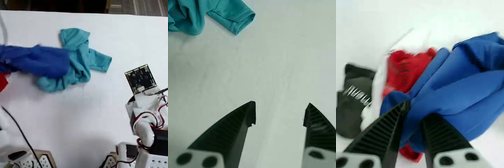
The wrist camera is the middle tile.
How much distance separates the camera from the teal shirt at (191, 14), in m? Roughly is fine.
0.24 meters from the camera.
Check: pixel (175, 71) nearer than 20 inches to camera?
yes
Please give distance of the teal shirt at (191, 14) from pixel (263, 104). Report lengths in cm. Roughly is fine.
Somewhere around 18 centimeters.
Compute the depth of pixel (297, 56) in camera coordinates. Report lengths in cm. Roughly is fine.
I'd say 32 centimeters.
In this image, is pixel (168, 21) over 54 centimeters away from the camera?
no
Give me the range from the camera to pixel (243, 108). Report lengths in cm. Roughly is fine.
Roughly 13 centimeters from the viewpoint.
